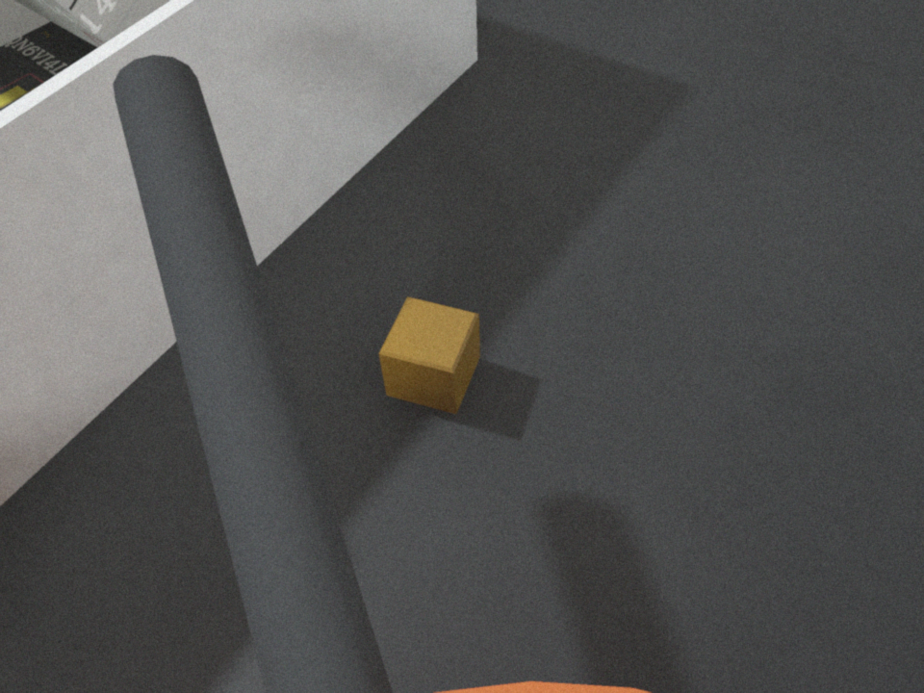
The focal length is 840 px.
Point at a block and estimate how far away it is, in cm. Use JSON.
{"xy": [430, 354], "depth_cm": 29.9}
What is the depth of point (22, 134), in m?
0.246
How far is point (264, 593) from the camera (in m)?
0.154
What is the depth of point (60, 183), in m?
0.264
